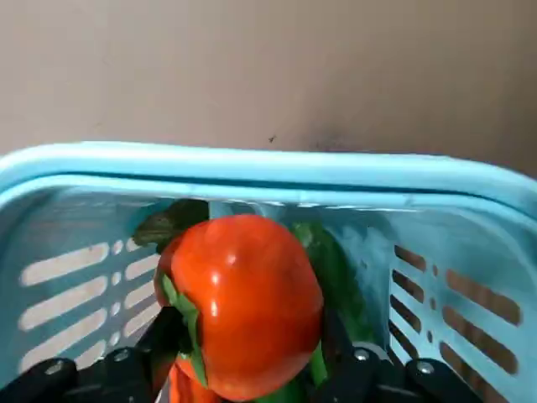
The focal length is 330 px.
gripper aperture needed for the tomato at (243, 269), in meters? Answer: Best guess: 0.052 m.
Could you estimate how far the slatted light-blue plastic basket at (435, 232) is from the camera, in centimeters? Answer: Depth: 14.9 cm.
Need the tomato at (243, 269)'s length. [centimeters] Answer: About 7.4 cm, I think.
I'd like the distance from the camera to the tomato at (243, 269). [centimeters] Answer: 12.3 cm, roughly.
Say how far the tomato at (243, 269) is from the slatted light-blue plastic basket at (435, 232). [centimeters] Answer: The distance is about 9.1 cm.
